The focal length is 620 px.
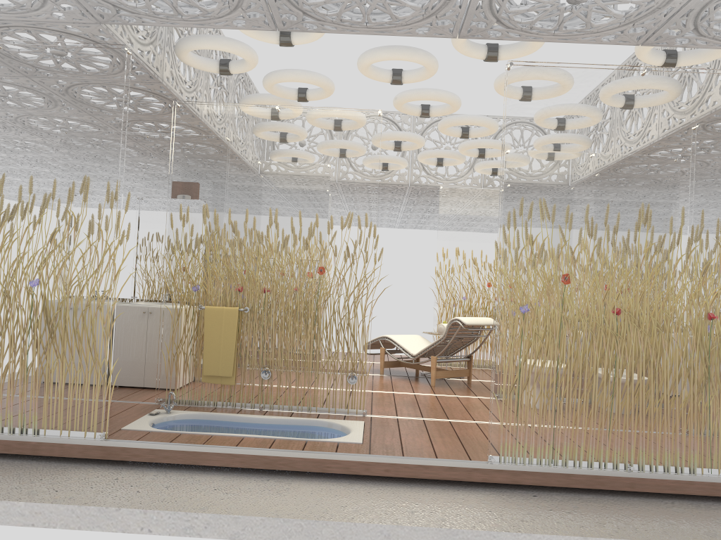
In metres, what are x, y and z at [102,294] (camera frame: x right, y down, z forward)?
(-1.68, 0.16, 4.08)

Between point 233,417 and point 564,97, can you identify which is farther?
point 233,417

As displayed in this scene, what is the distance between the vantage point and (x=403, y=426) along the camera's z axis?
496cm

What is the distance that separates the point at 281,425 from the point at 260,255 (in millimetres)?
1420

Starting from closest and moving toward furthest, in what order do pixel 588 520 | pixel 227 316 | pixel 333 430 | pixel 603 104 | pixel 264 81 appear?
pixel 588 520 → pixel 603 104 → pixel 333 430 → pixel 227 316 → pixel 264 81

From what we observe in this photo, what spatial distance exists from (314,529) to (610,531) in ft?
5.24

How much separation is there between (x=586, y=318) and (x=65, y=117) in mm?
3638

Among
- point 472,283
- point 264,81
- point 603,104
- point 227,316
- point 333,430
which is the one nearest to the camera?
point 603,104

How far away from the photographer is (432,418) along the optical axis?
5313 millimetres

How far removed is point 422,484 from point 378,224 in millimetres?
13182

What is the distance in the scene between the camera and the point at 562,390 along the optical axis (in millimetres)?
3980

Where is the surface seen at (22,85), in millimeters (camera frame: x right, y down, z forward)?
(-2231, -1222, 4127)

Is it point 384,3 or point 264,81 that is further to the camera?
point 264,81

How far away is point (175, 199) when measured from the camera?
17.5ft

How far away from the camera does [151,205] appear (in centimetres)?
659

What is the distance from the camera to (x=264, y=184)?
5.33 metres

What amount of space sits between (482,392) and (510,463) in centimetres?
288

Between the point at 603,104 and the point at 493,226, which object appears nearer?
the point at 603,104

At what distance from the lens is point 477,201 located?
9.02 m

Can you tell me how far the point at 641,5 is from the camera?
11.8 feet

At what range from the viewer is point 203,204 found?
5336 millimetres

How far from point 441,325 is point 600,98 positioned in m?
3.59

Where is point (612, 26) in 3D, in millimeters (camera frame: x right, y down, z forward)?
(1567, -1519, 3886)
